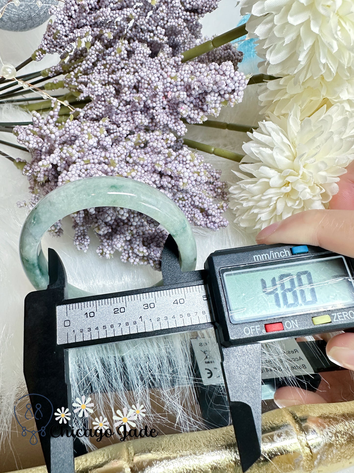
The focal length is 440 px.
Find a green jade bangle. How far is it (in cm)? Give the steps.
Location: (100, 198)
Edges: (22, 230), (179, 208)
Apparent span = sqrt((179 - 22)**2 + (230 - 208)**2) = 159 px
True span ~ 5.4 cm
Depth = focal length * true span / apparent span = 440 * 5.4 / 159 = 14.9 cm
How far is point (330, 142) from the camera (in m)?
0.176
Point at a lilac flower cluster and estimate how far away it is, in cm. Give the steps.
Location: (128, 163)
Edges: (18, 140), (226, 222)
Apparent span = sqrt((226 - 18)**2 + (222 - 140)**2) = 224 px
True span ~ 9.1 cm
Depth = focal length * true span / apparent span = 440 * 9.1 / 224 = 17.9 cm
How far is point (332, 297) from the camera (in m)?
0.161
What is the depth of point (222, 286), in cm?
16.1
